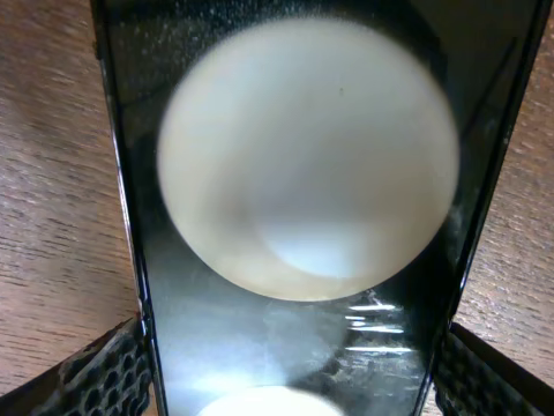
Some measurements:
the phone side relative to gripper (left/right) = Left.
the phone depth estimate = 8.7 centimeters.
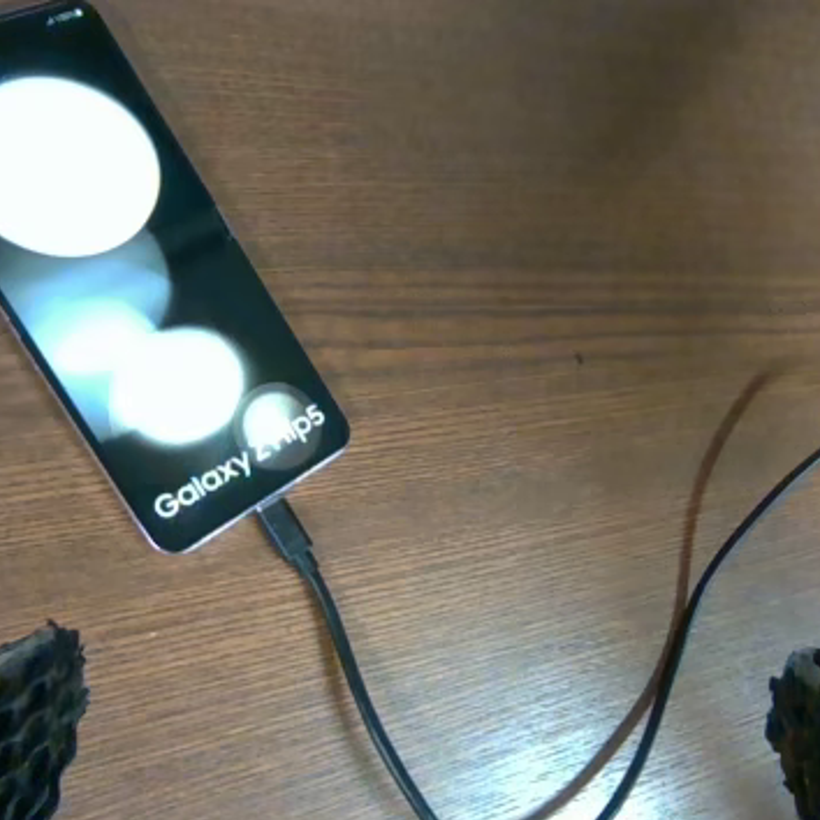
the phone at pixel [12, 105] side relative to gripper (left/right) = Left.
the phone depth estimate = 22.0 centimeters.
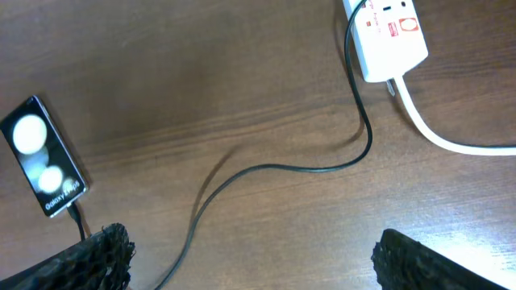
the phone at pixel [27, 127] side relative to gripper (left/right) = Left.
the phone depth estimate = 36.7 centimeters.
